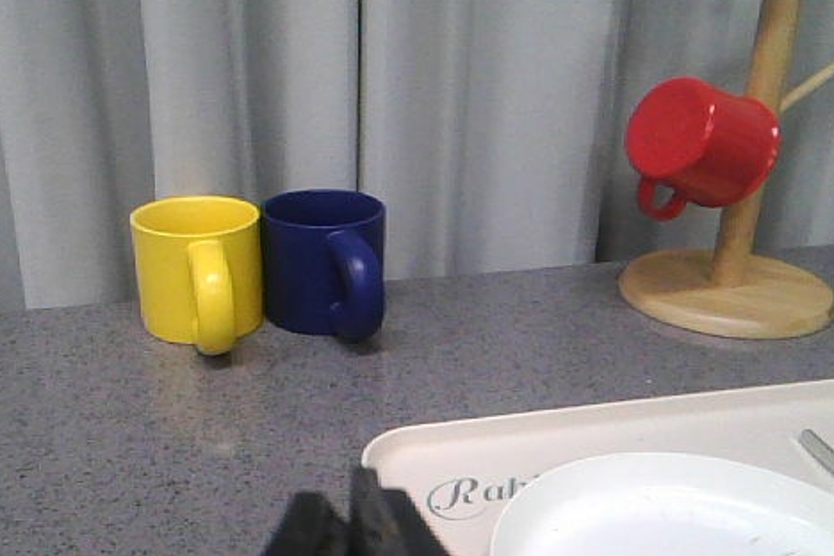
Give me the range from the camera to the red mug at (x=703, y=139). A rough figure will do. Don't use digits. Fifty-three centimetres
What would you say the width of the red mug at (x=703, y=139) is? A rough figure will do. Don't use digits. Nine centimetres
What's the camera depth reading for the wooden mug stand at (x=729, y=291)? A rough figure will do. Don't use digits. Sixty-five centimetres
